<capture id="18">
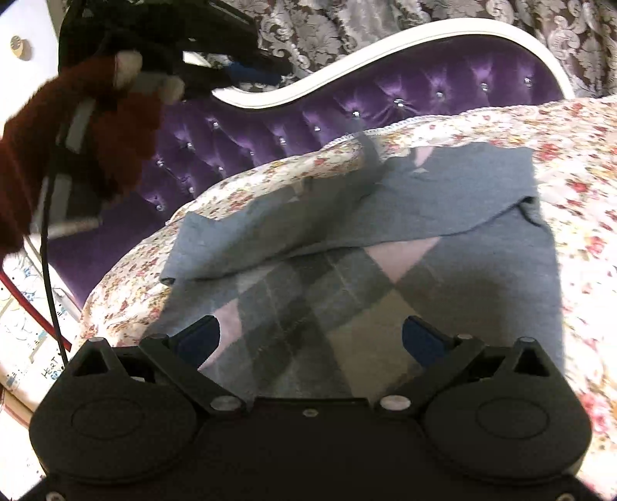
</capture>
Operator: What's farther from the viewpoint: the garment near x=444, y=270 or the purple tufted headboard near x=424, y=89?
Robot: The purple tufted headboard
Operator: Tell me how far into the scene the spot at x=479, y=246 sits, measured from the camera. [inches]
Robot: 7.3 inches
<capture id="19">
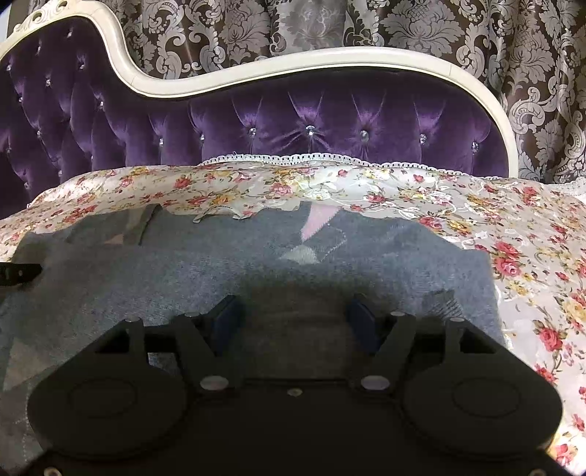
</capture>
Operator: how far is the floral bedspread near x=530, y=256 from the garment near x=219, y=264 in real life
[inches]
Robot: 10.4 inches
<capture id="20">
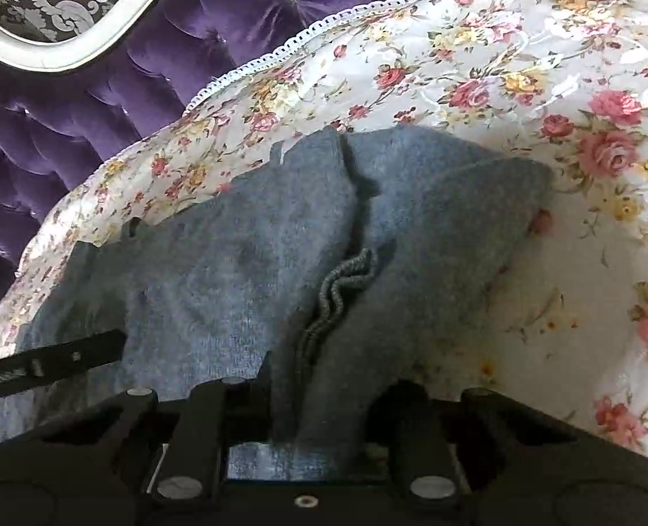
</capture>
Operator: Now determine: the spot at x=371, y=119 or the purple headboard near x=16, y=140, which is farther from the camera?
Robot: The purple headboard near x=16, y=140
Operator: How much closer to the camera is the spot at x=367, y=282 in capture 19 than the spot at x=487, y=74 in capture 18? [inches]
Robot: 9.2 inches
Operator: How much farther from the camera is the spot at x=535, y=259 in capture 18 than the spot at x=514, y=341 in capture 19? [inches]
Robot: 1.4 inches
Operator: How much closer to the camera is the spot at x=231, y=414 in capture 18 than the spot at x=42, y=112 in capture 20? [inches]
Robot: 18.2 inches
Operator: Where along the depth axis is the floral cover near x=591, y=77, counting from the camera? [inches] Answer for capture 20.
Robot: 6.4 inches
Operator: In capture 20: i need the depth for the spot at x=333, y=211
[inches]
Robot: 6.5 inches
